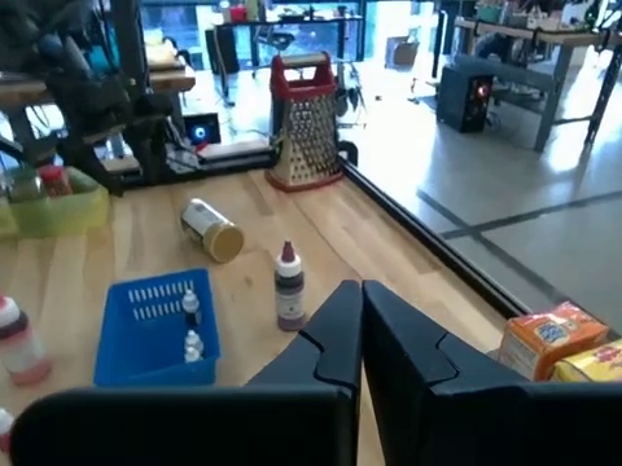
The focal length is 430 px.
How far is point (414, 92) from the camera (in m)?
4.378
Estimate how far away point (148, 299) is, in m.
0.508
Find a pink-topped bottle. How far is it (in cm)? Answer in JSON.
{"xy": [9, 330], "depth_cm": 40.4}
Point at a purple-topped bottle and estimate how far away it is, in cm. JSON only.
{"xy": [288, 263], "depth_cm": 46.4}
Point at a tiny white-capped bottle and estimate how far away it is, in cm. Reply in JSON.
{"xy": [191, 304], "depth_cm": 48.6}
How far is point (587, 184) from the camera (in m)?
2.795
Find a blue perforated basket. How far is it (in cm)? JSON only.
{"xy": [139, 360], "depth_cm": 46.7}
